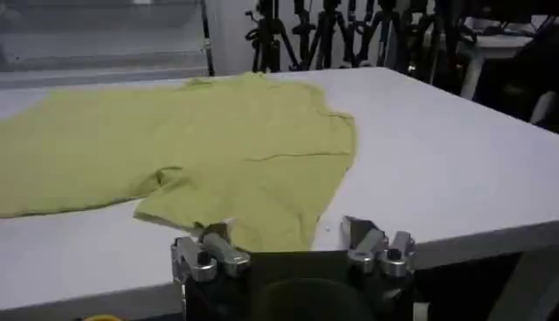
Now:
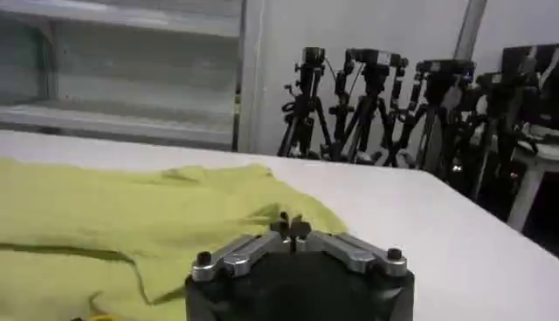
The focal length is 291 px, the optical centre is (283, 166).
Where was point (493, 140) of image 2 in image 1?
[441, 38]
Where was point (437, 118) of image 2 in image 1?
[391, 24]
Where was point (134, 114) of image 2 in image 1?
[102, 65]
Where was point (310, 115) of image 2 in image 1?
[275, 38]
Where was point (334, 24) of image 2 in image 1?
out of view
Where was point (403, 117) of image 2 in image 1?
[360, 29]
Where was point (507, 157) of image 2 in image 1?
[453, 51]
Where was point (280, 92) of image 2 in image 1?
[240, 22]
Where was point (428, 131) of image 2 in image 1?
[384, 38]
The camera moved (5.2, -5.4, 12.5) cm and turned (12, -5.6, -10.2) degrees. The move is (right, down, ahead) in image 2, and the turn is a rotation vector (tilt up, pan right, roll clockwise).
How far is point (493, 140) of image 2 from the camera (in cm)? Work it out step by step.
Same point in image 1: (441, 38)
Lens distortion: small
Without the rotation = (441, 38) rotated by (-12, 5.6, 10.2) degrees = (485, 131)
Disparity in y = 131 - 140 = -9 px, too small to triangulate
Depth ≈ 118.9 cm
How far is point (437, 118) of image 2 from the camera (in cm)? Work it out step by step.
Same point in image 1: (391, 24)
Lens distortion: small
Without the rotation = (391, 24) rotated by (-12, 5.6, 10.2) degrees = (434, 111)
Disparity in y = 111 - 118 = -7 px, too small to triangulate
Depth ≈ 121.8 cm
